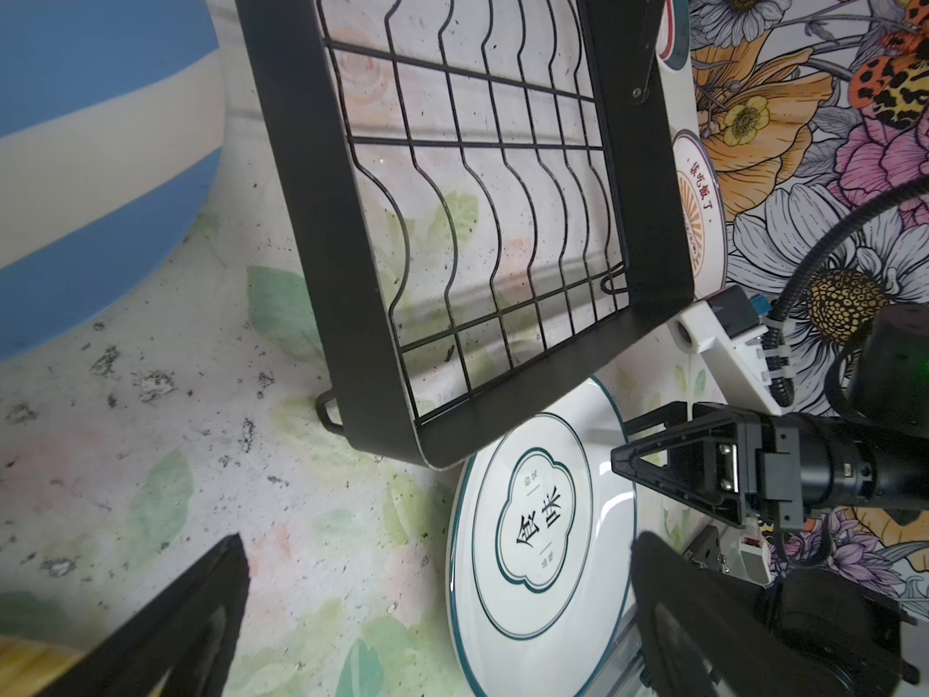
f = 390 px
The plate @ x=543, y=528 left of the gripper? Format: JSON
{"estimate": false}
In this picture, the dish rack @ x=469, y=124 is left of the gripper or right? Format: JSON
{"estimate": "right"}
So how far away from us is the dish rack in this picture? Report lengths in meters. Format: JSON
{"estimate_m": 0.243}
